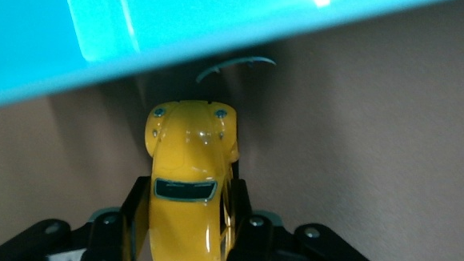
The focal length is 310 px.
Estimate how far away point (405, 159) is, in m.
0.15
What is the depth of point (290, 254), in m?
0.10
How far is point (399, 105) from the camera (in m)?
0.15
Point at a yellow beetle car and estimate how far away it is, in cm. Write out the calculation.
Position in the image: (190, 134)
Opposite edges: (151, 191), (230, 188)
Size in pixels = sqrt((230 - 151)^2 + (191 - 188)^2) = 79 px
Real size: about 3.6 cm
Depth = focal length * real size / size in pixels = 310 * 3.6 / 79 = 14.1 cm
